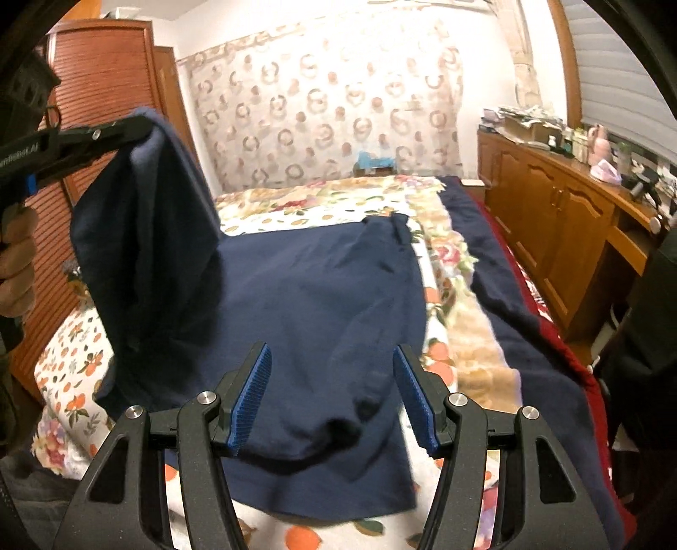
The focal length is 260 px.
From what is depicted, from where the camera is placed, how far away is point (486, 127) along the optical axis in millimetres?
1506

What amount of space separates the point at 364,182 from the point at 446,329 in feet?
4.344

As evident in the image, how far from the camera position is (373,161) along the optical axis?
1.898 metres

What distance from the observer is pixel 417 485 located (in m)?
0.114

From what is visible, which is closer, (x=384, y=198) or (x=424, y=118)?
(x=384, y=198)

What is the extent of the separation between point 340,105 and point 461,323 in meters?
1.926

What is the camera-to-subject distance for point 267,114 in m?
1.825

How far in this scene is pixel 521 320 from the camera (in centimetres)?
47.3

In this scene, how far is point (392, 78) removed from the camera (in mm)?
1528

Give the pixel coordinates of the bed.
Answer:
(322, 203)

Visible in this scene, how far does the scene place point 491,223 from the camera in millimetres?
861

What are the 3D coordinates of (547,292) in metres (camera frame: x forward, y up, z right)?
(1.052, -0.066, 1.177)

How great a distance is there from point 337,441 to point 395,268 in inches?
6.63

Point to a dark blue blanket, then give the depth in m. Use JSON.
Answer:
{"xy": [499, 271], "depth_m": 0.641}

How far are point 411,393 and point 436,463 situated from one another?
0.093 meters

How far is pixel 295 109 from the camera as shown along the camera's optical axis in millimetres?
1788

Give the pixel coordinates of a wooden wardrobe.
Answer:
[97, 102]

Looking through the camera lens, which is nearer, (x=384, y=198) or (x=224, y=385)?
(x=224, y=385)

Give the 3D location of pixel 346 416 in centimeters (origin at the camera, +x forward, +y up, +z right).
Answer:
(12.8, -7.3, 0.9)

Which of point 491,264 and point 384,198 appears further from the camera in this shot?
point 384,198

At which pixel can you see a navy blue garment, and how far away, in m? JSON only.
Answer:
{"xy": [305, 296], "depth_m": 0.250}
